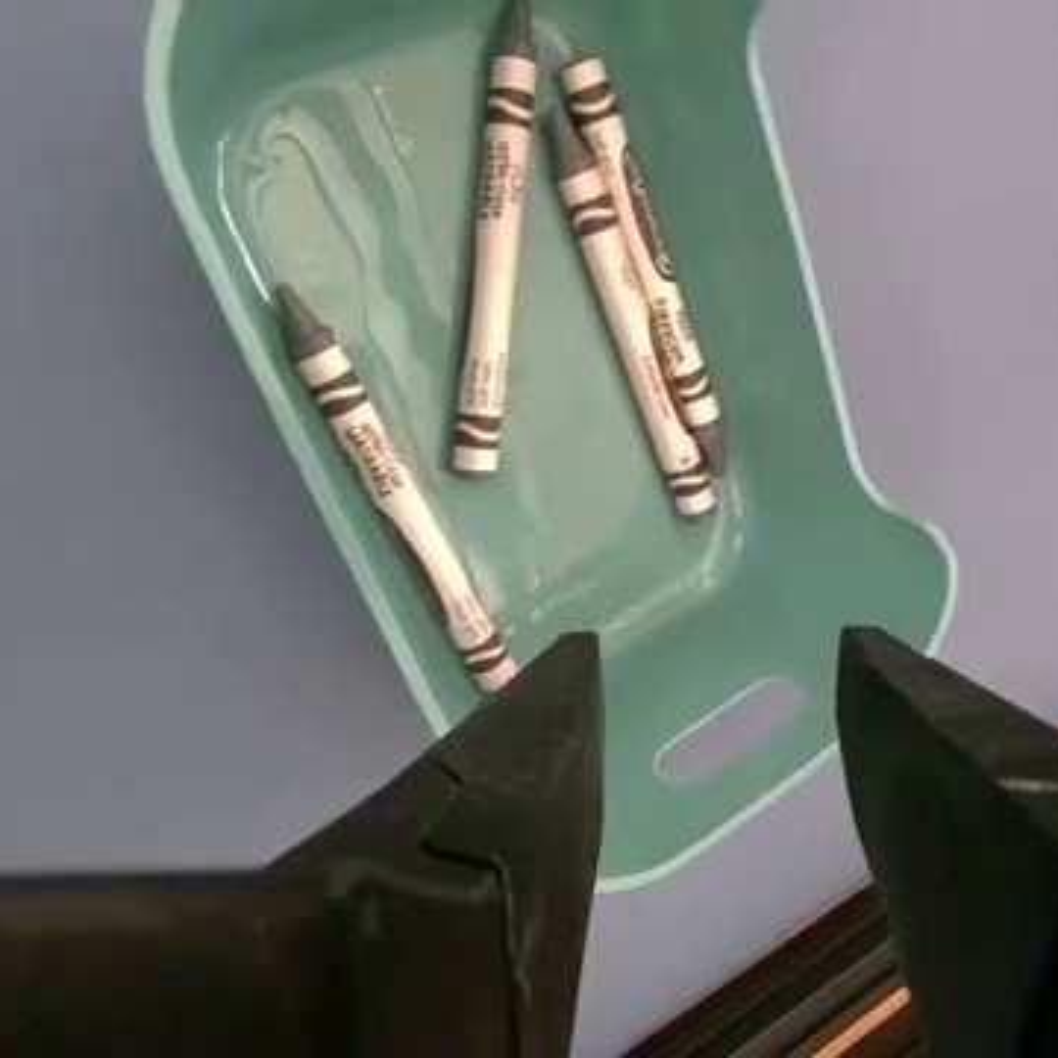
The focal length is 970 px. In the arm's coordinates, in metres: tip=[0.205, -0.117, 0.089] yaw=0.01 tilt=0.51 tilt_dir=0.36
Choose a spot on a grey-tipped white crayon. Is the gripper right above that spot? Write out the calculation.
Grey-tipped white crayon: at (580, 177)
Going straight down, the gripper lands at: (457, 540)
Error right in the picture: about 0.029 m
Error up in the picture: about 0.071 m
Picture right, in the arm's axes = (cos(yaw), sin(yaw)) = (cos(0.01), sin(0.01)) = (1.000, 0.010)
Picture up, in the arm's axes = (-sin(yaw), cos(yaw)) = (-0.010, 1.000)
Move = error right * picture right + error up * picture up = 0.029 * (1.000, 0.010) + 0.071 * (-0.010, 1.000) = (0.028, 0.071) m
Target = tip + move = (0.205, -0.117) + (0.028, 0.071) = (0.233, -0.046) m
Distance to move = sqrt(0.028^2 + 0.071^2) = 0.076 m
Lined up (within 0.02 m)? 0.076 >= 0.02, so no
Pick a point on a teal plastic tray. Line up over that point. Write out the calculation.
Teal plastic tray: at (312, 92)
Going straight down, the gripper lands at: (457, 540)
Error right in the picture: about -0.022 m
Error up in the picture: about 0.082 m
Picture right, in the arm's axes = (cos(yaw), sin(yaw)) = (cos(0.01), sin(0.01)) = (1.000, 0.010)
Picture up, in the arm's axes = (-sin(yaw), cos(yaw)) = (-0.010, 1.000)
Move = error right * picture right + error up * picture up = -0.022 * (1.000, 0.010) + 0.082 * (-0.010, 1.000) = (-0.023, 0.082) m
Target = tip + move = (0.205, -0.117) + (-0.023, 0.082) = (0.182, -0.035) m
Distance to move = sqrt((-0.023)^2 + 0.082^2) = 0.085 m
Lined up before moving (within 0.02 m)? 0.085 >= 0.02, so no
